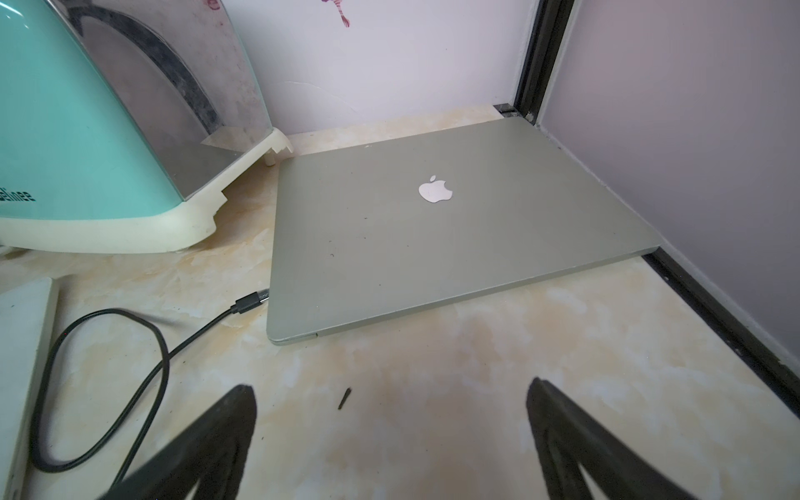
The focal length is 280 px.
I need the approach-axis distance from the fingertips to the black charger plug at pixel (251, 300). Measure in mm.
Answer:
118 mm
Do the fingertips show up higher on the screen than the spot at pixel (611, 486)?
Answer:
yes
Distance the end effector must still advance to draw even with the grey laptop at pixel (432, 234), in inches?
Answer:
6.7 in
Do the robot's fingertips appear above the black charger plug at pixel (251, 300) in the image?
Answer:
no
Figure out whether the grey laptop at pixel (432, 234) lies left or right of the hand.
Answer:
right
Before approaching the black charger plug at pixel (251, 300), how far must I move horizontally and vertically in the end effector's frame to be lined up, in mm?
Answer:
left: 115 mm; down: 49 mm
